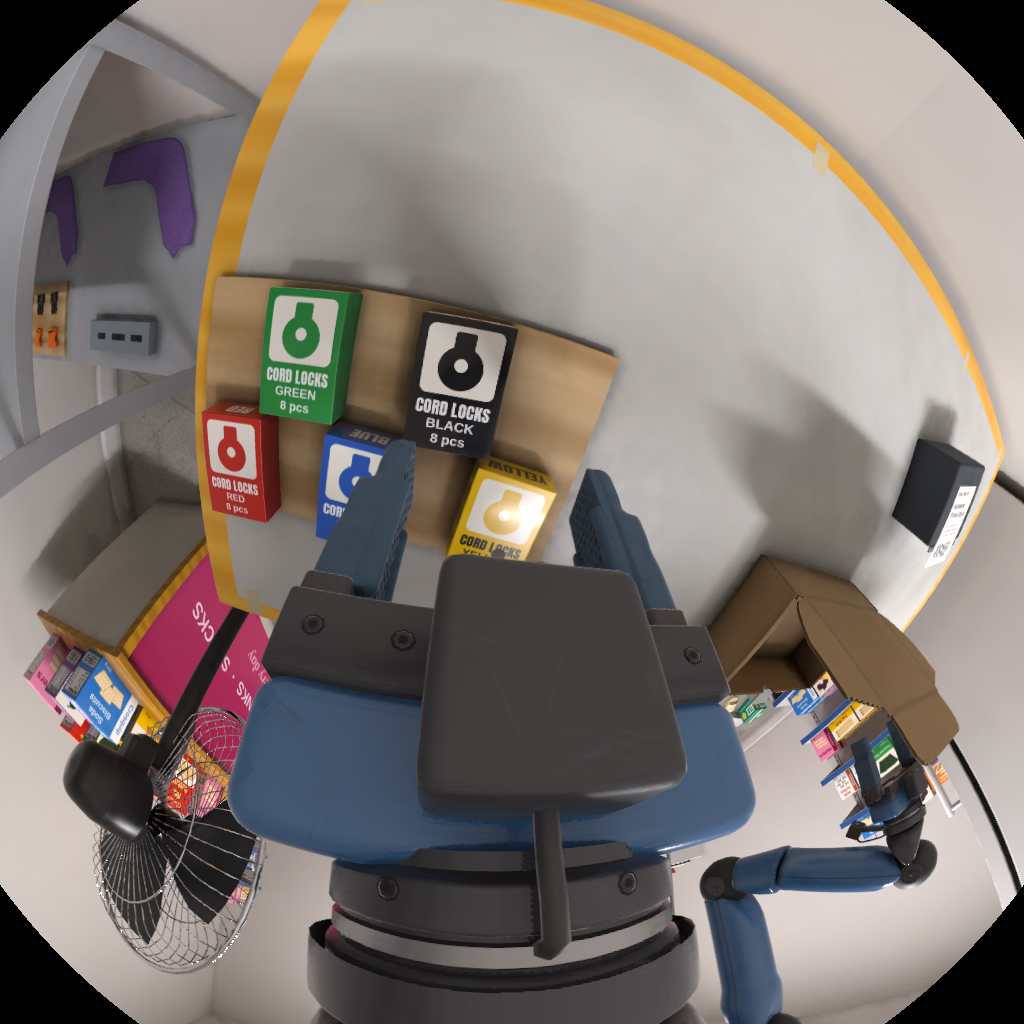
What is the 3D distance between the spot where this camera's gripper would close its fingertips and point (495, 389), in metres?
0.071

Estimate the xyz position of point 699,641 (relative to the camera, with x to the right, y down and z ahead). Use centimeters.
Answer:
(4.3, 3.0, 7.7)

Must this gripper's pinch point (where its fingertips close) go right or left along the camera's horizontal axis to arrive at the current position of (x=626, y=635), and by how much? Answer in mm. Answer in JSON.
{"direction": "right", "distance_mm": 22}

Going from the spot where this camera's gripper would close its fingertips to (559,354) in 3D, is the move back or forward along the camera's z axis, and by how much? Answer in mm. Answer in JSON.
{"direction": "forward", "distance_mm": 61}

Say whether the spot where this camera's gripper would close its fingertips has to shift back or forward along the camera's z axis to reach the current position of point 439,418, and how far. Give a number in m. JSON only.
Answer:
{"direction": "forward", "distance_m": 0.051}

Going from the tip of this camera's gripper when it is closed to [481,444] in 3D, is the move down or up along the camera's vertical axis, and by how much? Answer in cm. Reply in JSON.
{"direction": "up", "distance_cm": 2.7}

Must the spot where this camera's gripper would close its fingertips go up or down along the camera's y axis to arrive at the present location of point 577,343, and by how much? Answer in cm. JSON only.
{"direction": "up", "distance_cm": 9.1}

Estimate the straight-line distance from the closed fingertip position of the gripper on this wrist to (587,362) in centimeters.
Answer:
11.6

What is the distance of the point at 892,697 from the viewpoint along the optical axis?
165mm

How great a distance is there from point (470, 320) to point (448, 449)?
0.246 ft

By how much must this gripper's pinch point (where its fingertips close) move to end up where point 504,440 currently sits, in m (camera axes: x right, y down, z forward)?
(0.001, -0.034, 0.087)

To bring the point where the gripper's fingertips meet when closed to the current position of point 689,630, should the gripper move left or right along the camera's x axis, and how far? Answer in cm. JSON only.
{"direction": "right", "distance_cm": 4.8}

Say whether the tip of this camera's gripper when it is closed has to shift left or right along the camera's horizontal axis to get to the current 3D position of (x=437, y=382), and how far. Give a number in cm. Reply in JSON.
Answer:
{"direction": "left", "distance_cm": 3.5}

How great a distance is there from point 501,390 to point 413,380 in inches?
1.93

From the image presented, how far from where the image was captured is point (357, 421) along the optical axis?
23.1 cm

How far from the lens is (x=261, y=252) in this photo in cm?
17.2

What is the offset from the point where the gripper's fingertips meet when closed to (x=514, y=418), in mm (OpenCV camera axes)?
(8, -47, 80)

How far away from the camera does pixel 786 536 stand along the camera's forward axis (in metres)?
0.315

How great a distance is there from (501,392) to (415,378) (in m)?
0.048

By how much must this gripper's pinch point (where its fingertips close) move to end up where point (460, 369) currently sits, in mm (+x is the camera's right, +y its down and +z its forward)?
(-22, -65, 38)
